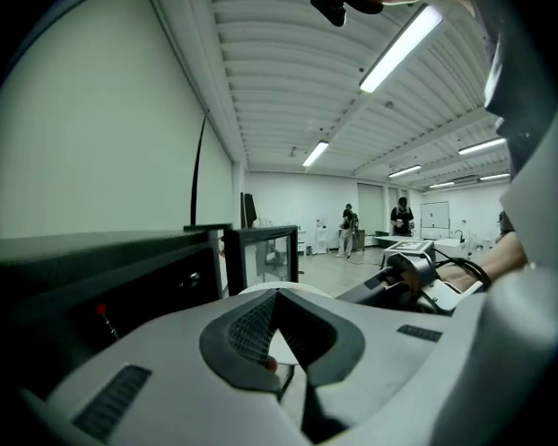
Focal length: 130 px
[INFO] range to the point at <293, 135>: 8.6 ft
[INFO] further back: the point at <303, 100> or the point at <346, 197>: the point at <346, 197>
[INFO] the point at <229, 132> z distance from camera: 6.7 ft
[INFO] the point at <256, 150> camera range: 10.7 ft
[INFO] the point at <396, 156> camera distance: 8.8 ft
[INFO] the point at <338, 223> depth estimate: 14.8 ft
